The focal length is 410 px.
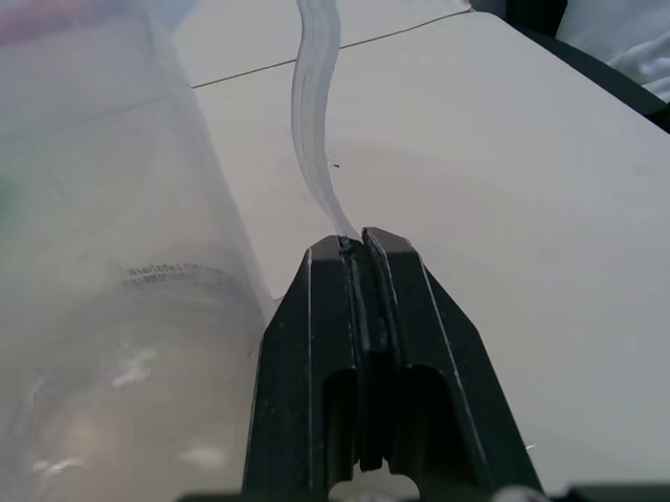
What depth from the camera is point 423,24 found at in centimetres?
31.8

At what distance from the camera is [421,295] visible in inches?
2.60

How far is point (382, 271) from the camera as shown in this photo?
0.071m

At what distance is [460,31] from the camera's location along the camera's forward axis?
1.004 feet

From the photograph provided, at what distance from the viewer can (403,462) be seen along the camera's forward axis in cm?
6.5

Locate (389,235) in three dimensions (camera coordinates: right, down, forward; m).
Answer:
(0.011, -0.002, 0.083)

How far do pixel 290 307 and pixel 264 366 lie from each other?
10mm

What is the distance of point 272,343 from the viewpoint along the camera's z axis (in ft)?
0.203

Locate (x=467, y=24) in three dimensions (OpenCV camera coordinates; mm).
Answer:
(102, -172, 313)

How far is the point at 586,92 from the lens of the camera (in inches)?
8.96

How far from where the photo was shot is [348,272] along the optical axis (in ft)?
0.236

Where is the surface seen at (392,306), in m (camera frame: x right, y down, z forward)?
(0.009, 0.009, 0.065)

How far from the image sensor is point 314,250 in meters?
0.078
